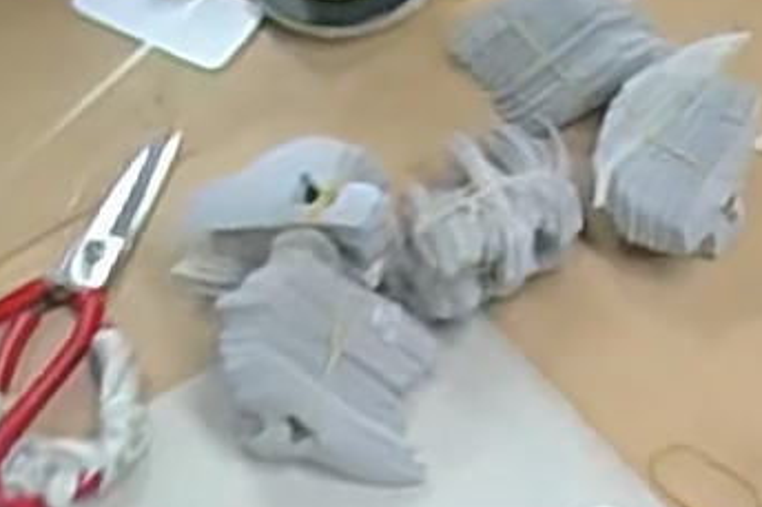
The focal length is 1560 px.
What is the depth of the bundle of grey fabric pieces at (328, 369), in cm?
67.6
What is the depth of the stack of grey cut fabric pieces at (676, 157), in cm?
73.2
